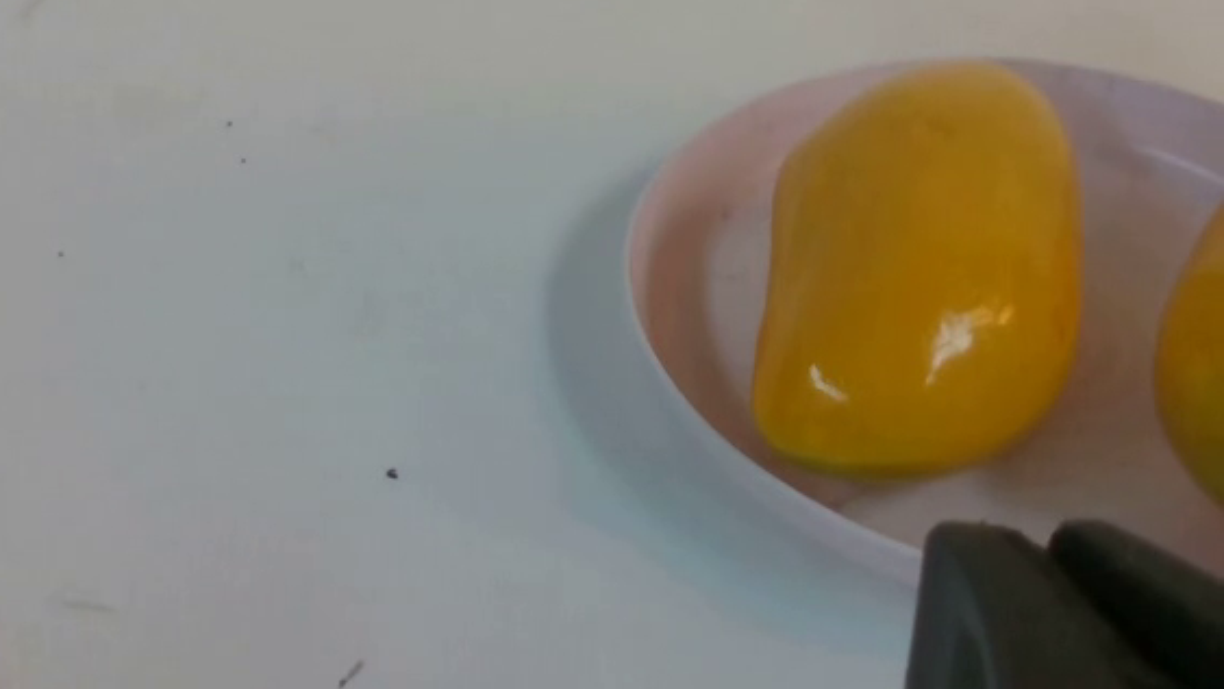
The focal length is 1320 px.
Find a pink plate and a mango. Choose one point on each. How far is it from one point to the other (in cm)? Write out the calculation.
Pink plate: at (1148, 142), depth: about 35.3 cm
Mango: at (927, 233), depth: about 25.3 cm
Offset in the image plane: about 9.5 cm
Depth offset = 35.3 - 25.3 = 10.0 cm
Distance = sqrt(offset in the image plane^2 + depth offset^2) = sqrt(9.5^2 + 10.0^2) = 13.8 cm
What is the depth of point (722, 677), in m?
0.25
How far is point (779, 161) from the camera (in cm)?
35.5
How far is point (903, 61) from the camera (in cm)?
38.1
